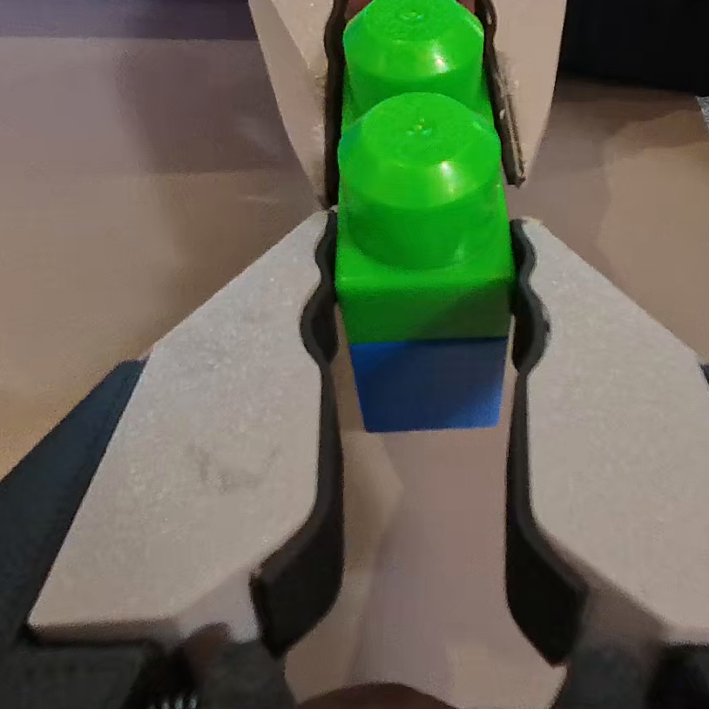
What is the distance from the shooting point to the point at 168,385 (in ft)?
0.309

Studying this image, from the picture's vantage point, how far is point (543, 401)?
0.086 meters

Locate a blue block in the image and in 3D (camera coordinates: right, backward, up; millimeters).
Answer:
(427, 385), at (17, -144, -5)

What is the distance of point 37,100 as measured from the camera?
0.939 feet

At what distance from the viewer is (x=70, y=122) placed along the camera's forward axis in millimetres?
281

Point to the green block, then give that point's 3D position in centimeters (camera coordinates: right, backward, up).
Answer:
[421, 227], at (1.2, -10.9, 2.1)

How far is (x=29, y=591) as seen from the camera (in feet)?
0.237

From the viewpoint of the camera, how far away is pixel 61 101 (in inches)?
11.33
